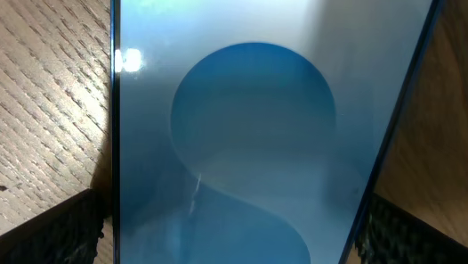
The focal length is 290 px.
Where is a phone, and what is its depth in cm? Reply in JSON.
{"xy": [271, 32], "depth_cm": 7.6}
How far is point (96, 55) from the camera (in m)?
0.08
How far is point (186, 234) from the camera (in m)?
0.10
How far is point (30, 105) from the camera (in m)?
0.09
